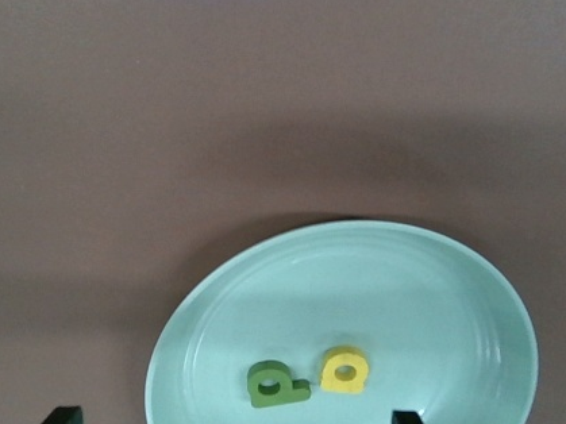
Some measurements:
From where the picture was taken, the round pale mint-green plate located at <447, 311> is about 27.0cm away.
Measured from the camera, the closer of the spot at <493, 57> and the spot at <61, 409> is the spot at <61, 409>.
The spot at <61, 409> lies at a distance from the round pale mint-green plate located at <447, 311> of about 19.6cm.
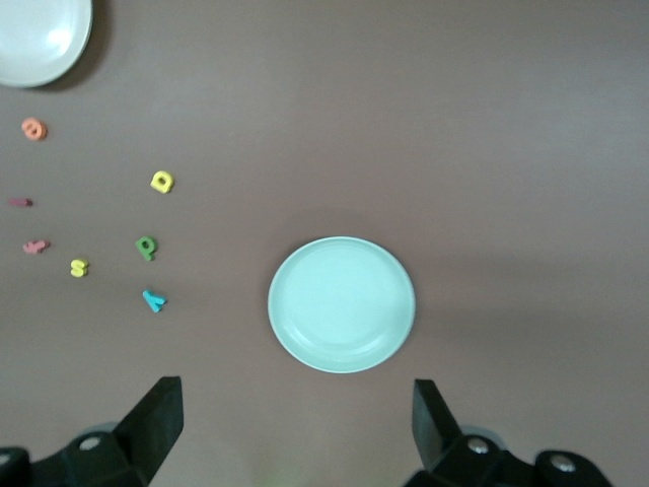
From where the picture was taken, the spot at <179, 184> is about 53.6cm away.
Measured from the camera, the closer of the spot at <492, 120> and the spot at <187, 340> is the spot at <492, 120>.
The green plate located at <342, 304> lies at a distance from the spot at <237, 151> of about 25.5cm.
